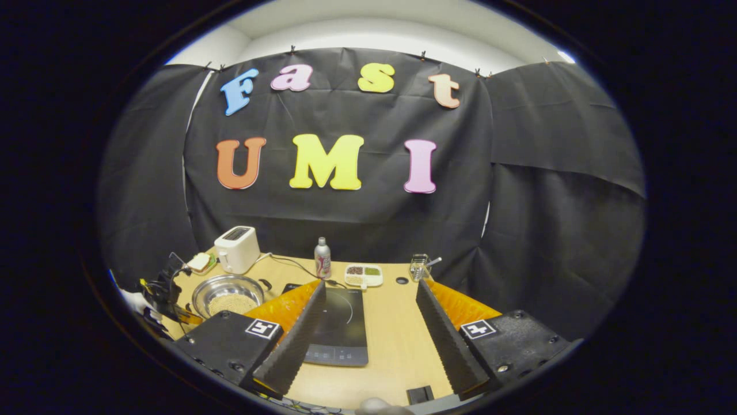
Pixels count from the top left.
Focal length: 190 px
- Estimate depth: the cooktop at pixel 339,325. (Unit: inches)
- 16.6 inches.
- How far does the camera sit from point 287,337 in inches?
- 2.5 inches.
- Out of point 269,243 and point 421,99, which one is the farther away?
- Point 269,243.
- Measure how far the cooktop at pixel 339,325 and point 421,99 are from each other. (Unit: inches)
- 43.5 inches.
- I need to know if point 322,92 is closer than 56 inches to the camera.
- Yes.
